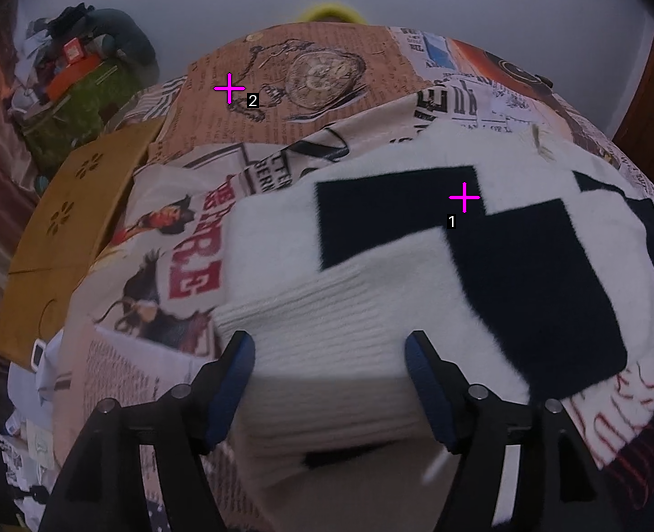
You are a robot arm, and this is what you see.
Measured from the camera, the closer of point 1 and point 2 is point 1.
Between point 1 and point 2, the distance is 402 mm.
